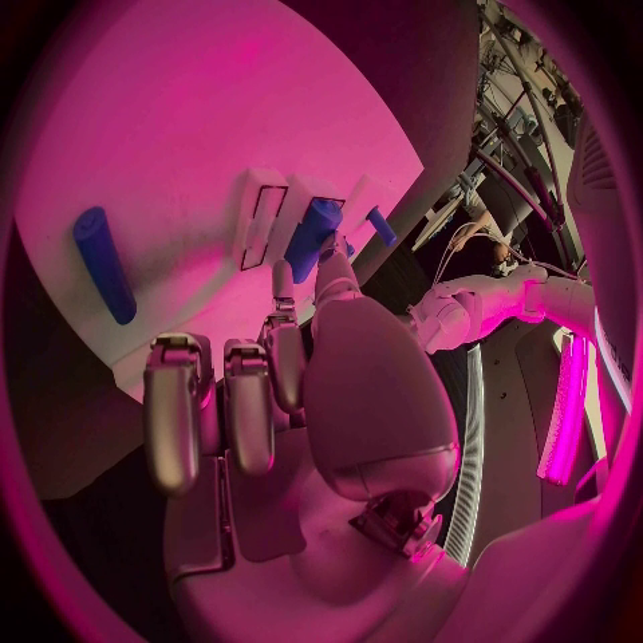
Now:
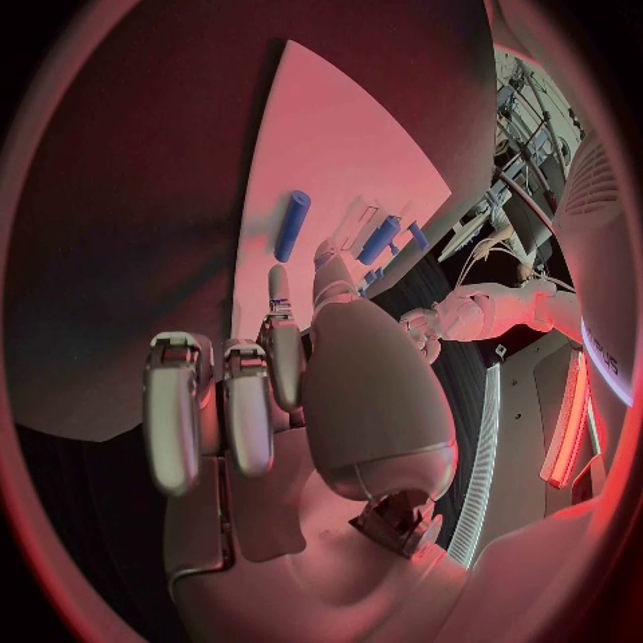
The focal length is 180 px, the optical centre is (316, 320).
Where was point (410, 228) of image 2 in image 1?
[370, 216]
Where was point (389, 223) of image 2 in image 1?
[318, 210]
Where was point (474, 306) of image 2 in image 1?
[458, 307]
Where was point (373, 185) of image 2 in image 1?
[275, 147]
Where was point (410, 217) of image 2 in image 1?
[369, 201]
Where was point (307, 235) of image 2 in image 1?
[170, 263]
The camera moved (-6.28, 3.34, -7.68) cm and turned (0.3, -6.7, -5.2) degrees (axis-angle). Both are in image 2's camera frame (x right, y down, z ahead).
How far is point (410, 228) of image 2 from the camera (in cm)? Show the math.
Same point in image 1: (370, 216)
Lens distortion: too large to triangulate
Depth ≈ 27.5 cm
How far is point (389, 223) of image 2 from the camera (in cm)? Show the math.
Same point in image 1: (318, 210)
Lens distortion: too large to triangulate
Depth ≈ 18.1 cm
